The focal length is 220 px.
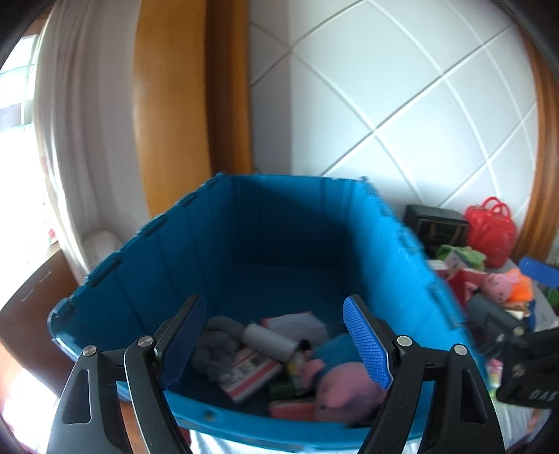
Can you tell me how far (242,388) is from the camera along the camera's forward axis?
1.009ft

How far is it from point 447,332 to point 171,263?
15.52 inches

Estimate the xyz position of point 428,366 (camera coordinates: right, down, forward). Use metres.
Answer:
(0.059, 0.050, 0.057)

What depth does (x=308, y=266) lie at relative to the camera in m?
0.685

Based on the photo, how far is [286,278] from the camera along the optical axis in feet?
2.124

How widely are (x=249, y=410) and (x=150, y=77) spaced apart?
0.965m

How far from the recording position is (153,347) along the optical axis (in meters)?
0.067

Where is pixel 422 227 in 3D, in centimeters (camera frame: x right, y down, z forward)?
(52.9, -4.1, 64.4)

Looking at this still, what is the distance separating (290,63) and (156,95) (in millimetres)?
468

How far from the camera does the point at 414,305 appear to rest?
202 mm

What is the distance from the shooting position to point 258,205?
616 millimetres

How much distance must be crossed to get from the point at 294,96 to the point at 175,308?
719 mm

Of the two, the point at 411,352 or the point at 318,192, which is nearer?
the point at 411,352

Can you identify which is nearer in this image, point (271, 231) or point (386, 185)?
point (271, 231)

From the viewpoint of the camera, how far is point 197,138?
0.593m

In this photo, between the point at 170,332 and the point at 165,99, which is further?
the point at 165,99

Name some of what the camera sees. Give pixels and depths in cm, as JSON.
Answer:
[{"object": "grey tube", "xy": [269, 340], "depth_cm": 36.6}, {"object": "pink pig plush", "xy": [345, 387], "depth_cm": 19.9}, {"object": "blue crate", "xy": [412, 265], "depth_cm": 22.3}, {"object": "grey cloth", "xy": [216, 335], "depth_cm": 37.2}]

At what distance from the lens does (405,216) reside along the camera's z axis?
744 mm
